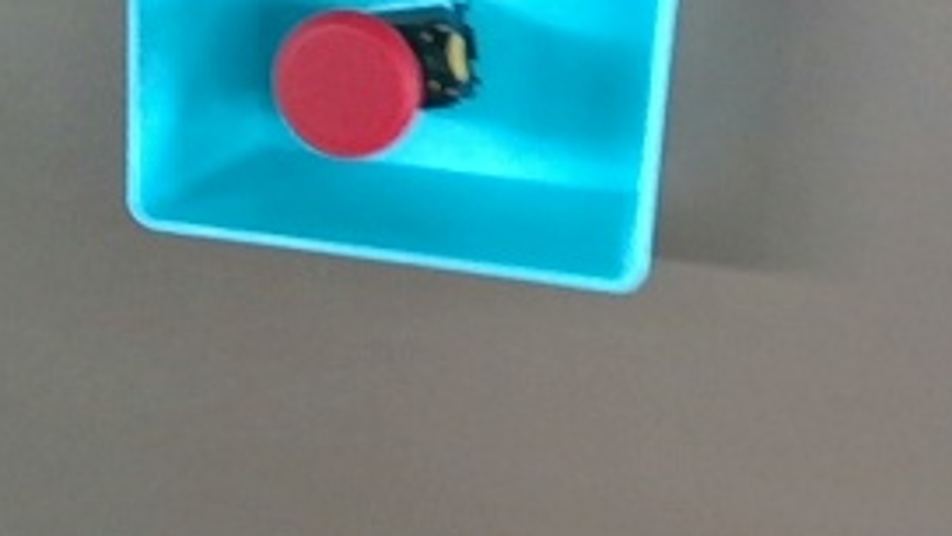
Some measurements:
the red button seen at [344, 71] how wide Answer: 0.037 m
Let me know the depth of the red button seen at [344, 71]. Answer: 0.342 m
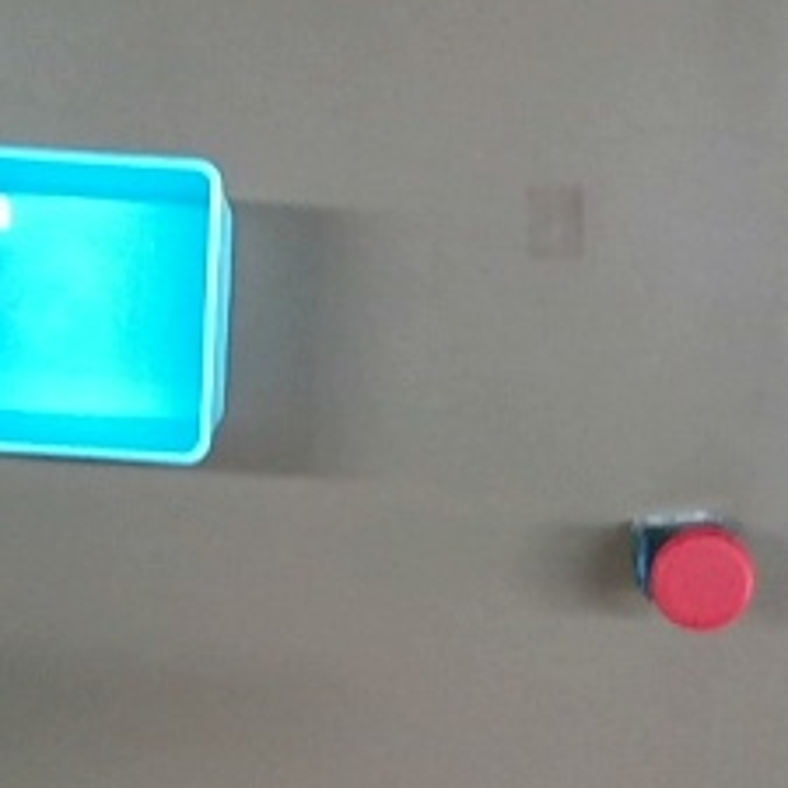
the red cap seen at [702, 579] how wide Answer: 0.039 m
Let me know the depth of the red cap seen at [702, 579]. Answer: 0.505 m
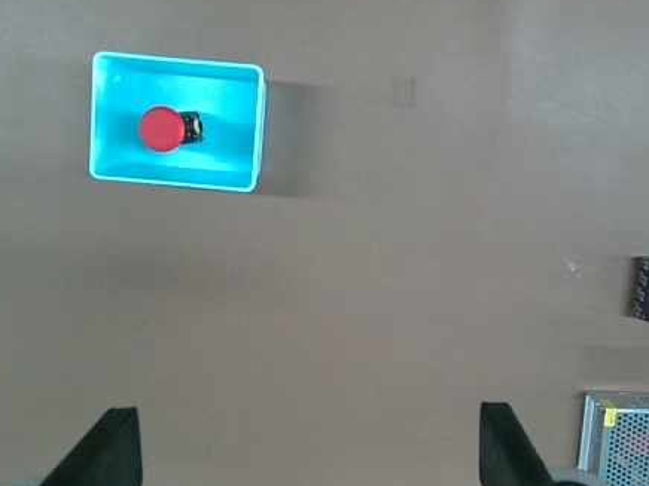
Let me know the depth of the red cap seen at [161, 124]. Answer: 0.480 m
